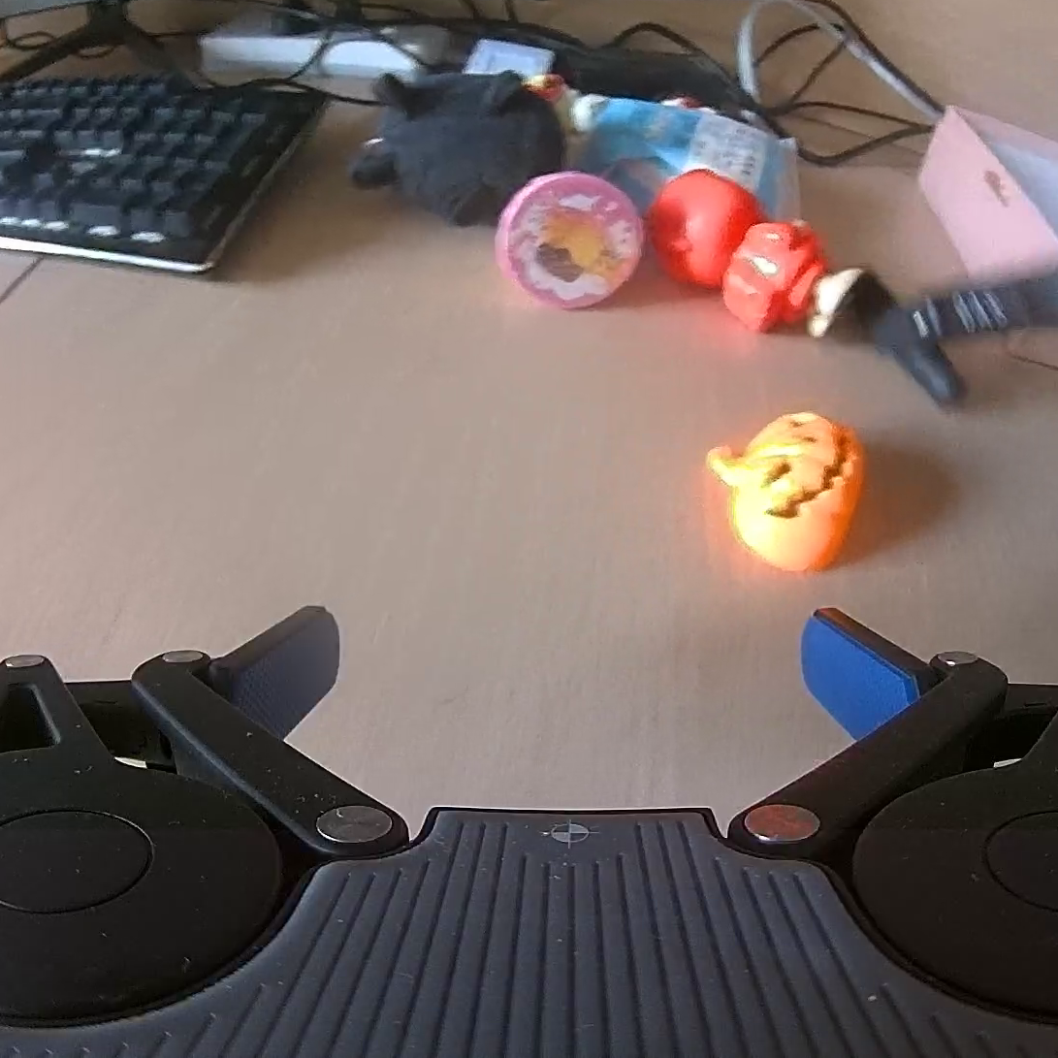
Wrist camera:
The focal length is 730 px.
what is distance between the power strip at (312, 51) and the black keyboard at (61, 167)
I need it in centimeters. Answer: 21.9 cm.
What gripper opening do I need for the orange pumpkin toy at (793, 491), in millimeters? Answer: 47 mm.
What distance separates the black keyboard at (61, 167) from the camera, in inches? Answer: 11.2 in.
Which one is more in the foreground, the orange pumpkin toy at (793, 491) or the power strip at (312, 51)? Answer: The orange pumpkin toy.
